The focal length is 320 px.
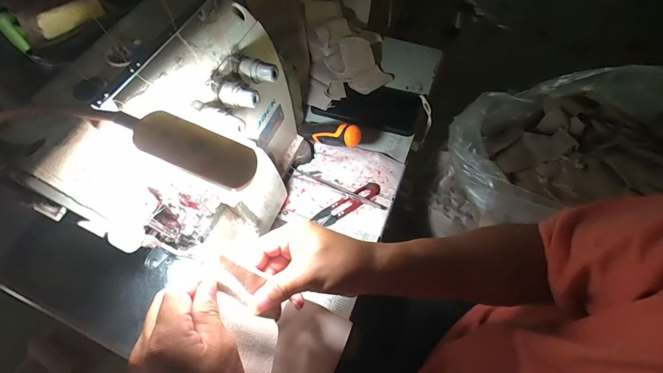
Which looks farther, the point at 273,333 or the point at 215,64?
the point at 215,64

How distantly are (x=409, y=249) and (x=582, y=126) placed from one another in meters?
0.404

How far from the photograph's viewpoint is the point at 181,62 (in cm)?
26.0

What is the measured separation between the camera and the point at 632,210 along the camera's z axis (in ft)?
0.817

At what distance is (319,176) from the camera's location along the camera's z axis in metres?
0.459

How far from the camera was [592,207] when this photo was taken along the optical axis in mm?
284

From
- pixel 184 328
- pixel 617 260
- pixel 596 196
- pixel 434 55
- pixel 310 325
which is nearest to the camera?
pixel 184 328

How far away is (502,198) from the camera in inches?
15.62

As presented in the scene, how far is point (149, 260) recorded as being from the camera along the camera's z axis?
293 millimetres

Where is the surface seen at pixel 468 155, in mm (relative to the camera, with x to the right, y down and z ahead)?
(182, -42, 426)

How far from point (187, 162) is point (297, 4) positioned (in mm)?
397

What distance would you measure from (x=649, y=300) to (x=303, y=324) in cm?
26.3

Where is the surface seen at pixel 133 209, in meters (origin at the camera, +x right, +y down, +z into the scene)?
(-0.147, 0.017, 0.238)

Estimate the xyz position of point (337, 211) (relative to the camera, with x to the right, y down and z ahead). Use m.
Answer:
(0.008, 0.033, 0.431)

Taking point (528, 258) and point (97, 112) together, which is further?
point (528, 258)

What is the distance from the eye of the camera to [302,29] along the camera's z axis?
0.504 metres

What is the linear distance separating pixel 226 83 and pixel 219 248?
166 mm

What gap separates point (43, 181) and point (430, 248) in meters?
0.282

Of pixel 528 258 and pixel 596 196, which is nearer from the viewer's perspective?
pixel 528 258

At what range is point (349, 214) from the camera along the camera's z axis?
1.413ft

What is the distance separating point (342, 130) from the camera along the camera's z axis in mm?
416

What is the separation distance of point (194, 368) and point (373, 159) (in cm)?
33.6

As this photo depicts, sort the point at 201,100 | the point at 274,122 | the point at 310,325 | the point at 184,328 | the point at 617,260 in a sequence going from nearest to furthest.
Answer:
the point at 184,328
the point at 617,260
the point at 201,100
the point at 310,325
the point at 274,122
